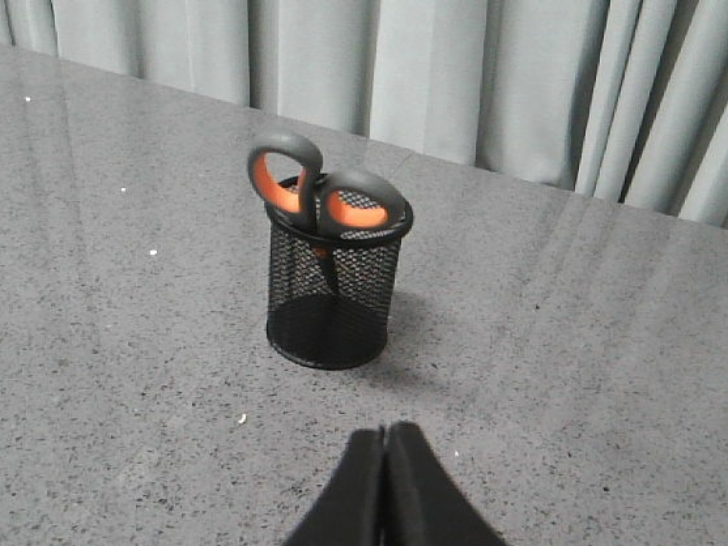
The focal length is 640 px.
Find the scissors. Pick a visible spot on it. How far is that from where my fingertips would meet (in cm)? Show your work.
Where the fingertips would meet: at (393, 473), depth ~ 11.7 cm
Scissors: at (341, 205), depth ~ 32.8 cm
Forward = object depth - fingertip depth = 32.8 - 11.7 = 21.1 cm
Right of the fingertips ~ -2.5 cm
Down from the fingertips ~ -8.0 cm
Distance = sqrt(forward**2 + right**2 + down**2) = sqrt(21.1**2 + (-2.5)**2 + (-8.0)**2) = 22.7 cm
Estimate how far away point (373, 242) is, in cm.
34.1
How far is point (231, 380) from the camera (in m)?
0.381
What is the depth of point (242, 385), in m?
0.379
